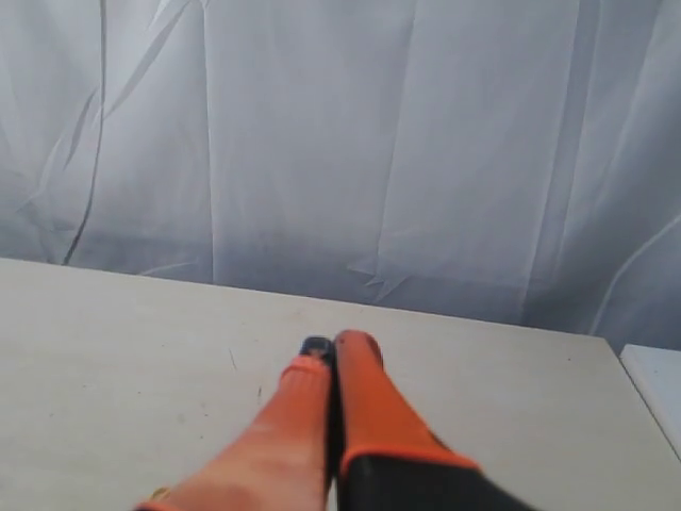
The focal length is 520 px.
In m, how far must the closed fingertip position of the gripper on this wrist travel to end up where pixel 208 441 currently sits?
0.443

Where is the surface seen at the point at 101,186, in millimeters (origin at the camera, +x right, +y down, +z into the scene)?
(-343, -68, 762)

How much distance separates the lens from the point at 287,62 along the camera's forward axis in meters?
0.658

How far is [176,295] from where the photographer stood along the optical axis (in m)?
0.703

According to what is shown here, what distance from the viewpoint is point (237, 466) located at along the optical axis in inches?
2.67

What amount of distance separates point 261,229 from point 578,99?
45.6cm

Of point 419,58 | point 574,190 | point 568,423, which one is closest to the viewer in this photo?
point 568,423

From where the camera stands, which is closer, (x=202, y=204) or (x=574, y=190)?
(x=574, y=190)

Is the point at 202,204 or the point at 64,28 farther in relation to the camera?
the point at 202,204

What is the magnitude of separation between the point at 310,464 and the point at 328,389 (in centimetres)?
2.5

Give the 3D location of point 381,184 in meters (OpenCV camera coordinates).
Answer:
(0.059, -0.068, 0.727)

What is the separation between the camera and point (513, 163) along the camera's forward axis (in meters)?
0.696

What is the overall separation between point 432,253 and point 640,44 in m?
0.363

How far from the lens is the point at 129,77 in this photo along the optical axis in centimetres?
68.3

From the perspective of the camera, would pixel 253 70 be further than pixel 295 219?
No

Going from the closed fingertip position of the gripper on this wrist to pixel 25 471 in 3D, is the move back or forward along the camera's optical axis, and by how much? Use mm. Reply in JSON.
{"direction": "forward", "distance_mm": 339}

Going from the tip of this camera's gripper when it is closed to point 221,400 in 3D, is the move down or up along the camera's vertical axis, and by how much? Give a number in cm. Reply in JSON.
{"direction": "down", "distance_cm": 14.4}

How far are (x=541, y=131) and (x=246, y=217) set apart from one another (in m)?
0.418

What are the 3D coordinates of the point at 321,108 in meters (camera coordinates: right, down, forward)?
(-0.022, -0.163, 0.681)

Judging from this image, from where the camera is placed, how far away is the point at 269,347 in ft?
2.083

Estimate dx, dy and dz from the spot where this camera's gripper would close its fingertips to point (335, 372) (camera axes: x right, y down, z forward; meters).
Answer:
(0.000, -0.006, -0.022)

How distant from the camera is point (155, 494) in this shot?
45.4cm

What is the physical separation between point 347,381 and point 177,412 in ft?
1.622

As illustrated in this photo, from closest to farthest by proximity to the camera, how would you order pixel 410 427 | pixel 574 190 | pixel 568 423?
pixel 410 427 < pixel 568 423 < pixel 574 190

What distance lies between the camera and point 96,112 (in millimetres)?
709

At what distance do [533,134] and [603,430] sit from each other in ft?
1.177

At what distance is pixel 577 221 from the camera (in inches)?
28.73
